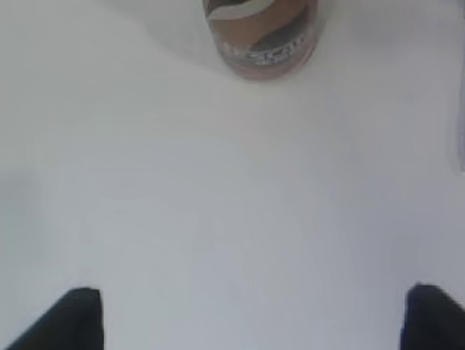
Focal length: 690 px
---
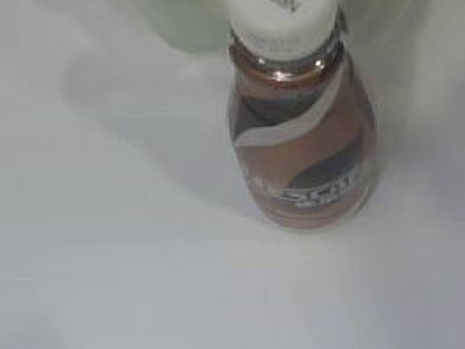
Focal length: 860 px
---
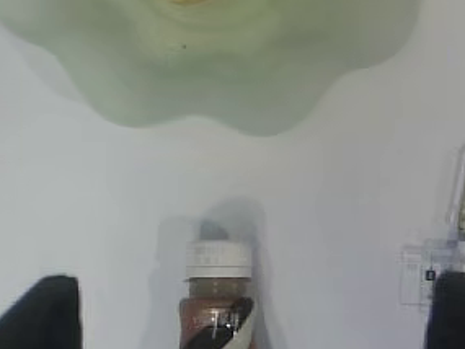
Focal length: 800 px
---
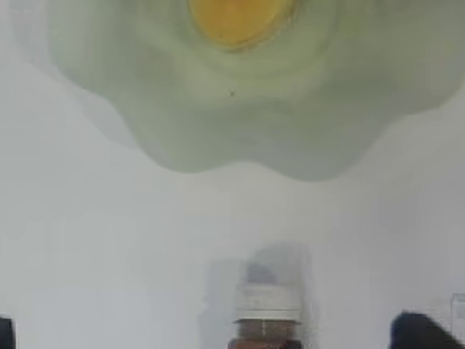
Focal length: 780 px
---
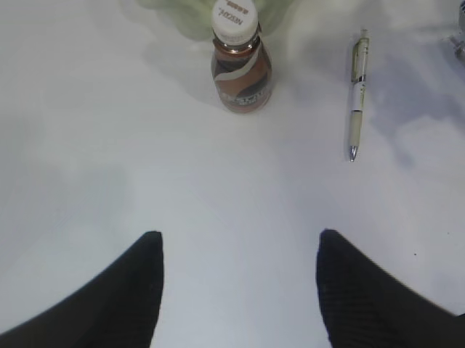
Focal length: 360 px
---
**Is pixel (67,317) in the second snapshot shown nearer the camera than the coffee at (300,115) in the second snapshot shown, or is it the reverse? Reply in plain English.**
The coffee at (300,115) in the second snapshot shown is nearer the lens.

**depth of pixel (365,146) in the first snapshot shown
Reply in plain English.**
About 394mm from the camera.

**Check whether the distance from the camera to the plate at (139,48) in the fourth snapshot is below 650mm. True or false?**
true

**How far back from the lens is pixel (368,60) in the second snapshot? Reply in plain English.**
Looks like 421mm.

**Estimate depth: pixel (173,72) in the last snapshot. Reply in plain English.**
About 415mm.

